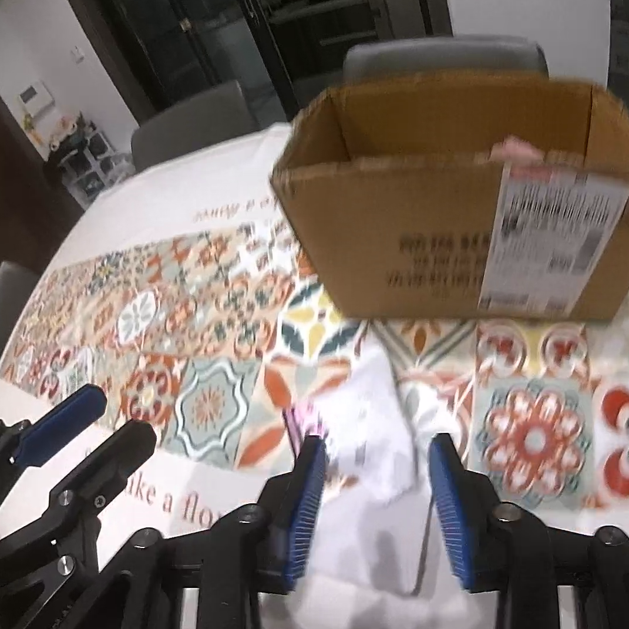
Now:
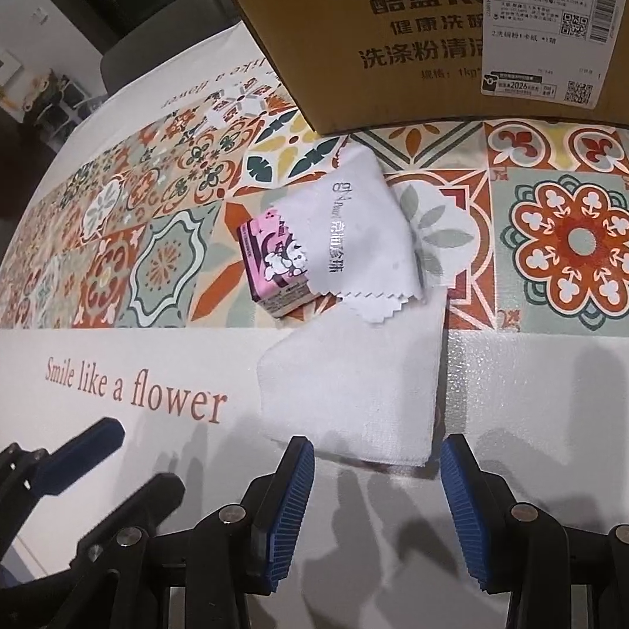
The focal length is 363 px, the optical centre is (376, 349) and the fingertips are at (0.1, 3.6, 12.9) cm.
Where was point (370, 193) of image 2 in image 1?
[385, 403]
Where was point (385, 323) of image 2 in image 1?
[390, 505]
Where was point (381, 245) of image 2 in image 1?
[391, 448]
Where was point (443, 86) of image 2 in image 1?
[448, 302]
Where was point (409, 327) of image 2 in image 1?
[405, 507]
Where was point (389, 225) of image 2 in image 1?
[397, 435]
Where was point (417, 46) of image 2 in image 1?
[431, 276]
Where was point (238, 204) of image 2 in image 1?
[276, 372]
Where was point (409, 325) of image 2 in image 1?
[405, 506]
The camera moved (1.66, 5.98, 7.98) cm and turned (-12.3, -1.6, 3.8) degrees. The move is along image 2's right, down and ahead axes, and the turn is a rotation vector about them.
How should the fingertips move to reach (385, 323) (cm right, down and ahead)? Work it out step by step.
Same point in image 1: (390, 505)
Lens distortion: too large to triangulate
Estimated depth ≈ 15.3 cm
Right of the camera = (x - centre x) * depth / focal length = (385 - 376) * 15.3 / 363 = 0.4 cm
Down from the camera = (y - centre y) * depth / focal length = (323 - 349) * 15.3 / 363 = -1.1 cm
Offset = (right, down, depth) - fingertips = (0.4, -1.1, 15.3) - (0.1, 3.6, 12.9) = (0.3, -4.7, 2.4) cm
Is that point where the fingertips would close? no
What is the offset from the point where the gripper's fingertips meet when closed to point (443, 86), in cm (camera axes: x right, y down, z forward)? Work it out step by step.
Same point in image 1: (448, 302)
Lens distortion: too large to triangulate
Estimated depth ≈ 16.8 cm
Right of the camera ≈ 3.9 cm
Down from the camera ≈ -15.4 cm
Offset = (right, down, depth) - fingertips = (3.9, -15.4, 16.8) - (0.1, 3.6, 12.9) = (3.8, -19.0, 3.9) cm
Is that point where the fingertips would close? no
